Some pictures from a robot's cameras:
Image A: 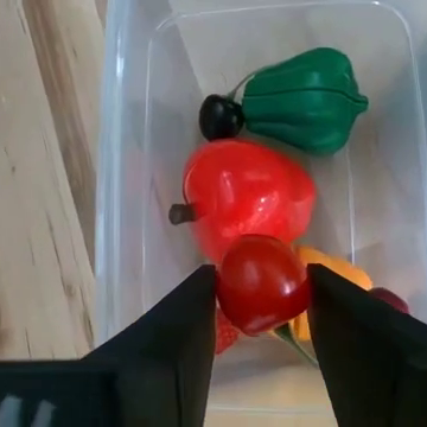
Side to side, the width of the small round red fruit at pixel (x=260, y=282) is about 2 centimetres.
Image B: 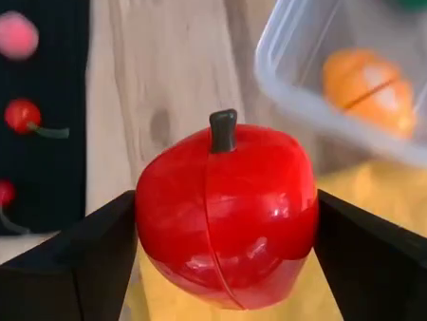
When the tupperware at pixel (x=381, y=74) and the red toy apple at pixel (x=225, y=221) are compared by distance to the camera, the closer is the red toy apple.
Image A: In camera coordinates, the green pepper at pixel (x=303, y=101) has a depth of 17 centimetres.
